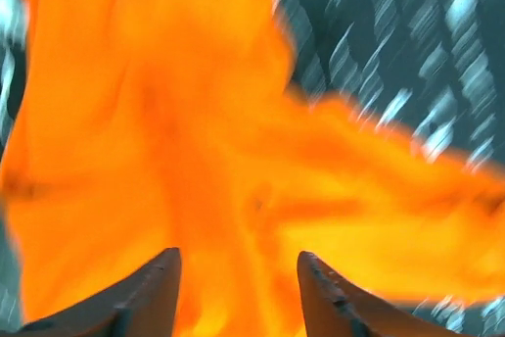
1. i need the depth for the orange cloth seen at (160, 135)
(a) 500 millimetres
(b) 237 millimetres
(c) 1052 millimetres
(b) 237 millimetres
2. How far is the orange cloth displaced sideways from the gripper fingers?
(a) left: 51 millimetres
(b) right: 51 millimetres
(a) left: 51 millimetres
